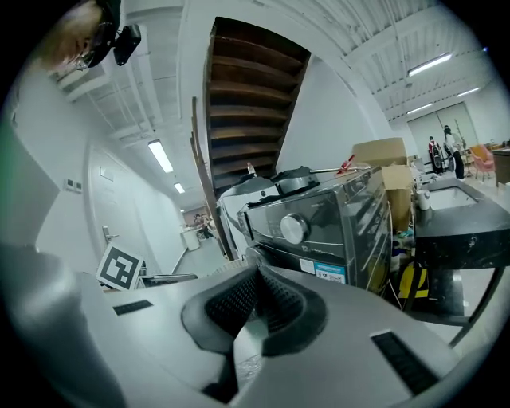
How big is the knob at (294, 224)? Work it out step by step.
Real size ≈ 6.9 cm
Endpoints: (294, 213), (294, 244)
Size in pixels = 244 − 213 = 31 px
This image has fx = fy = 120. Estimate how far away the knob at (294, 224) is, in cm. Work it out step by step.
Depth = focal length × real size / size in pixels = 120 × 6.9 / 31 = 26.7 cm
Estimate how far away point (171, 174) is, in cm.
333.2
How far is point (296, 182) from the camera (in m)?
1.435
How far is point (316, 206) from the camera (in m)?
0.211
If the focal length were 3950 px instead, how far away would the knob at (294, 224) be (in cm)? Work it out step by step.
Depth = focal length × real size / size in pixels = 3950 × 6.9 / 31 = 879.2 cm
